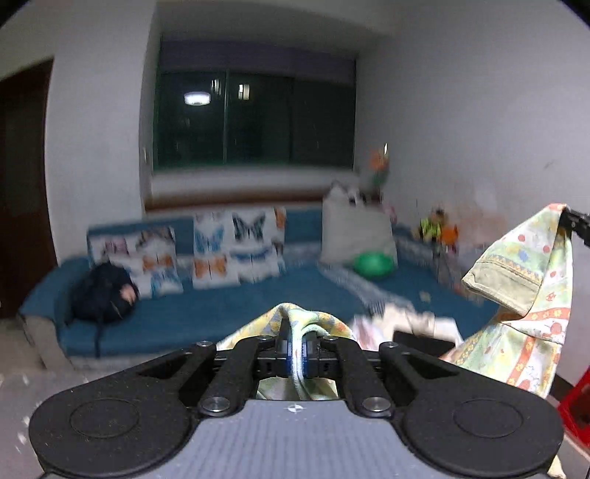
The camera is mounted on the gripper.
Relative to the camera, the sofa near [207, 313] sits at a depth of 129.0 centimeters.
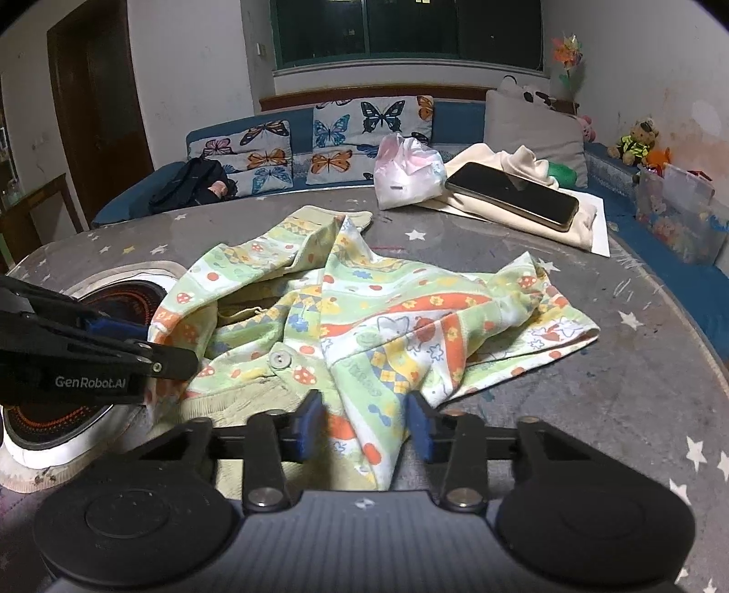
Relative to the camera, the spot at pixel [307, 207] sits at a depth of 39.8 centimeters.
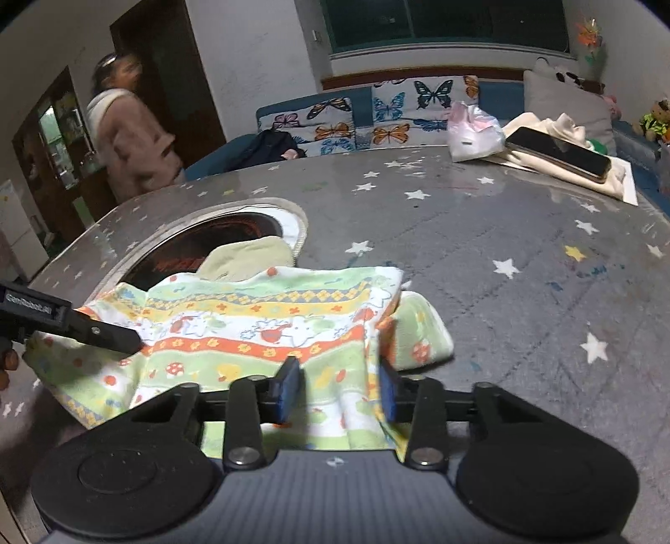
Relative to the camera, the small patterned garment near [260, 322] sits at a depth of 19.9 centimeters.
